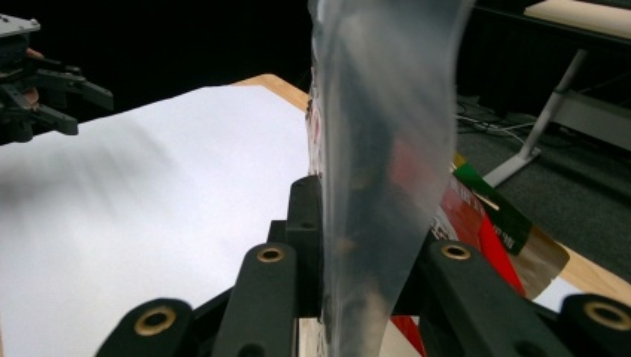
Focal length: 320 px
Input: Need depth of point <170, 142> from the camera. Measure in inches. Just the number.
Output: 22.0
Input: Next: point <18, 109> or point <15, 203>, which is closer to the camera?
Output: point <18, 109>
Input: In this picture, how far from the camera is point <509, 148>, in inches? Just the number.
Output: 67.7
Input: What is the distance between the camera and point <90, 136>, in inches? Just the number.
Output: 22.2
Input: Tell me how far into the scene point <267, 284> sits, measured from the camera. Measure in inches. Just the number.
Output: 2.5
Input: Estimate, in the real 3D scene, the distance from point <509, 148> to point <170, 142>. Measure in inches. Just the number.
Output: 68.4
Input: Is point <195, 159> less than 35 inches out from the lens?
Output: yes
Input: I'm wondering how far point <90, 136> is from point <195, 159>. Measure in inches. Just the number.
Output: 8.3
